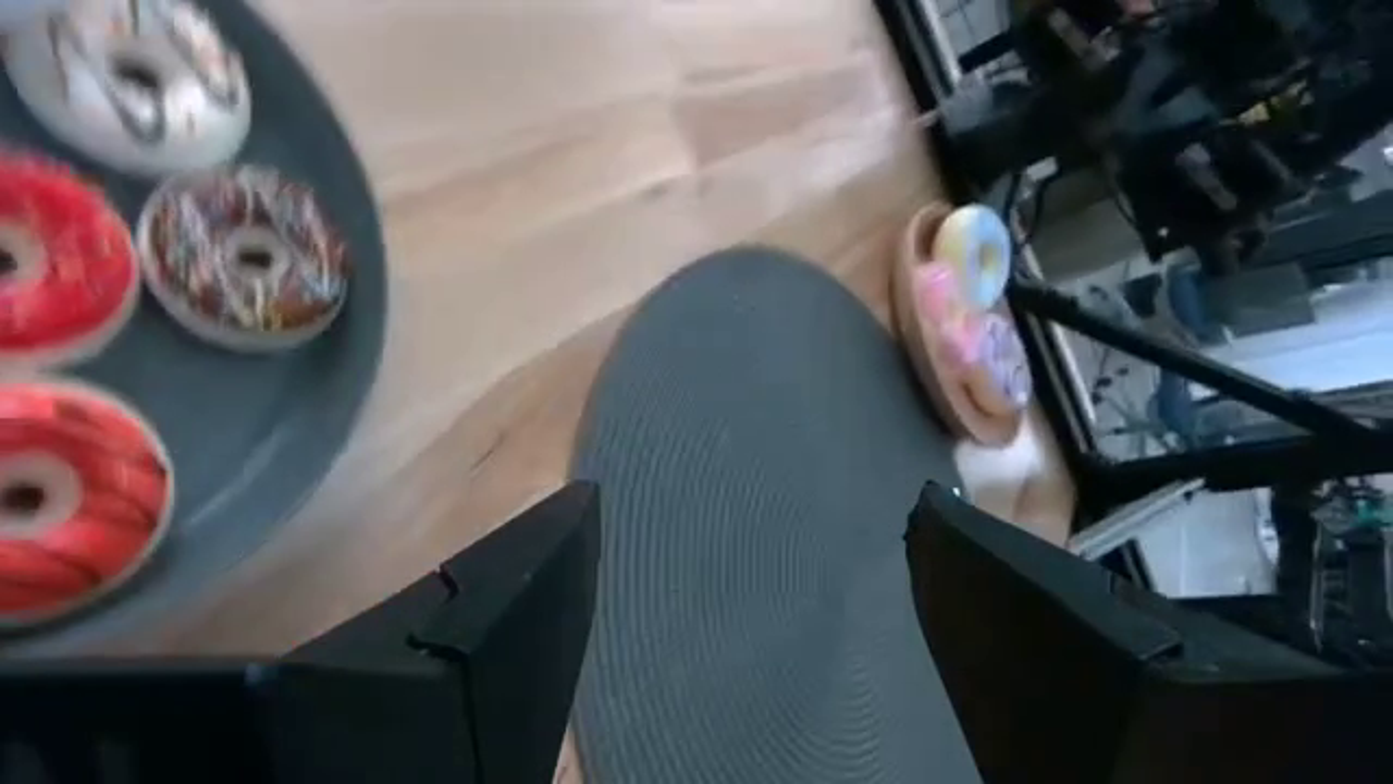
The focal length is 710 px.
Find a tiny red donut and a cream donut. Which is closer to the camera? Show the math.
Tiny red donut: at (83, 460), depth: about 15.2 cm
Cream donut: at (974, 238), depth: about 55.9 cm
Compare the depths: 15.2 < 55.9
Closer to the camera: tiny red donut
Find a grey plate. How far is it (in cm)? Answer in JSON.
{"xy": [253, 414], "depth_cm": 19.4}
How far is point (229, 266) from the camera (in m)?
0.19
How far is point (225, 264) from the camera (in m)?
0.19
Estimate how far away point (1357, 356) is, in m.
3.02
